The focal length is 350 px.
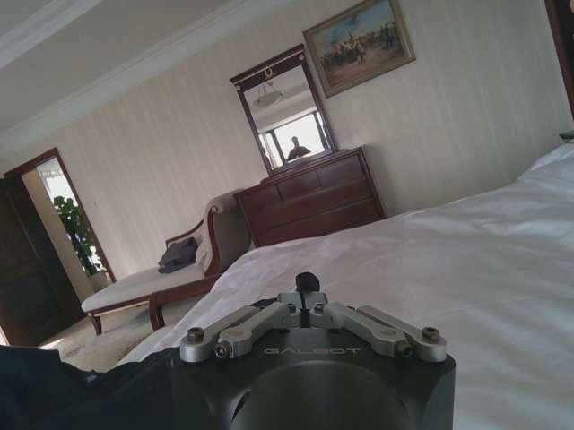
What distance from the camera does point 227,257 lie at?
3099 millimetres

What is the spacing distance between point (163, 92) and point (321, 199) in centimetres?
199.5

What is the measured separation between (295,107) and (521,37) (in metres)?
1.832

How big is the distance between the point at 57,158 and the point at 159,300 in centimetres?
325.4

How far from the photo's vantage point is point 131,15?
2.724 meters

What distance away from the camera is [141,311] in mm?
3805

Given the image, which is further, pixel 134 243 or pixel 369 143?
pixel 134 243

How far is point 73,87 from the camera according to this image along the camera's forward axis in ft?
11.519

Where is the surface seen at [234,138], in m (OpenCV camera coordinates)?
(-0.478, -0.783, 3.458)

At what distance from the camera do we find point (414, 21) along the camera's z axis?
9.307ft

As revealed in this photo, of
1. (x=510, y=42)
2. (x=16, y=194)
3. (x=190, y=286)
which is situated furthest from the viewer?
(x=16, y=194)

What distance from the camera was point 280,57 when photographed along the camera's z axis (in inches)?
121.12

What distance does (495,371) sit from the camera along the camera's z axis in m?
0.419

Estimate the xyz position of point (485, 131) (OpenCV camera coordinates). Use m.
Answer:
(1.670, -0.717, 2.879)

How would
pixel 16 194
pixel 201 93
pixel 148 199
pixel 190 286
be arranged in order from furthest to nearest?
pixel 16 194 > pixel 148 199 > pixel 201 93 > pixel 190 286

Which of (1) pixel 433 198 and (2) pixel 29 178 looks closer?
(1) pixel 433 198

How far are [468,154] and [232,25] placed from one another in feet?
7.814

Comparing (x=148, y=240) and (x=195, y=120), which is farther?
(x=148, y=240)

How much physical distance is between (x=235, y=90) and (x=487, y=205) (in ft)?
9.075

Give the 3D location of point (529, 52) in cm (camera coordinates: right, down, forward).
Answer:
(189.2, -127.4, 267.8)

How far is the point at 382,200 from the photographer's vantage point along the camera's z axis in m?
3.224

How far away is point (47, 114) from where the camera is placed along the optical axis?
12.514ft

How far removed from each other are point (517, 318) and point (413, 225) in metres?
0.692
